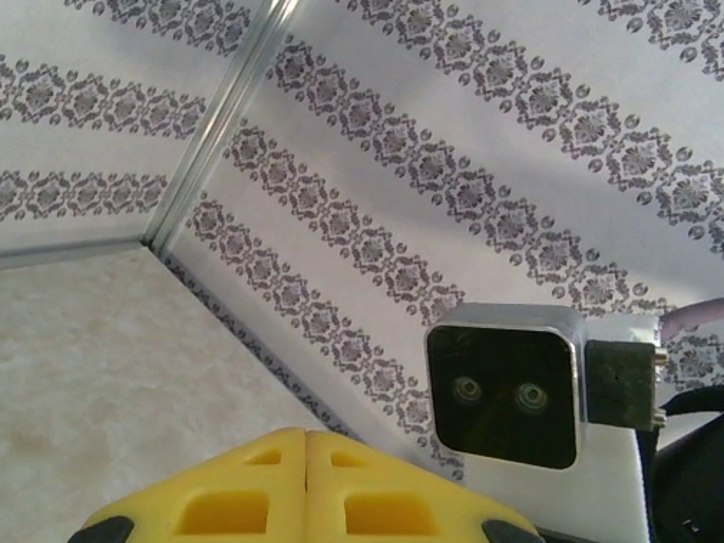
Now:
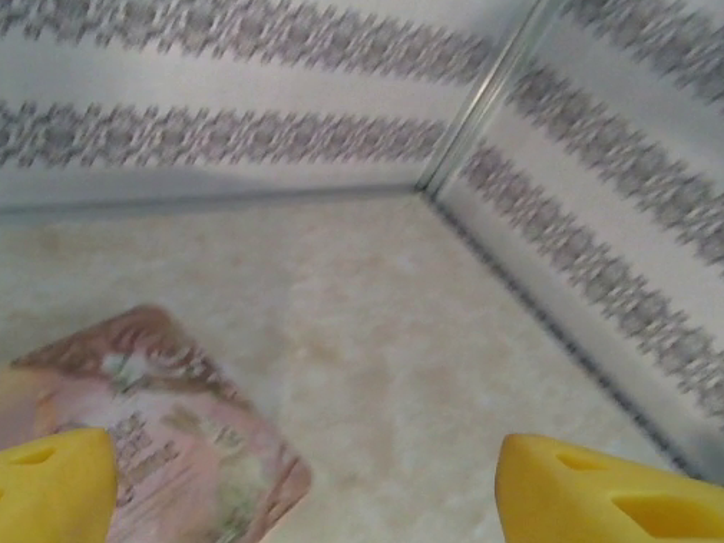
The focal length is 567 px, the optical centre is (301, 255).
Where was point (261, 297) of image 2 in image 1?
out of view
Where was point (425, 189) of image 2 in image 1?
[151, 243]
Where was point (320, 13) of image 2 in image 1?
[10, 65]
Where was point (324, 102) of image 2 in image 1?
[26, 157]
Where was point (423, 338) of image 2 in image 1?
[148, 405]
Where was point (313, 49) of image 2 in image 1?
[5, 102]
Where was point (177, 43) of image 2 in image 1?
out of view
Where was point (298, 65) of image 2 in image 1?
out of view
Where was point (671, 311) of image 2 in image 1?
[372, 346]
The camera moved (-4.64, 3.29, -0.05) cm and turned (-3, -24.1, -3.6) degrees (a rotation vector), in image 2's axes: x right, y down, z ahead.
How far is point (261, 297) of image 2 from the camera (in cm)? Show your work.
In image 1: out of view, so can't triangulate
Estimated depth ~ 59.0 cm
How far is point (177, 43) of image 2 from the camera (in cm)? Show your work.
In image 1: out of view, so can't triangulate
Estimated depth ~ 55.0 cm
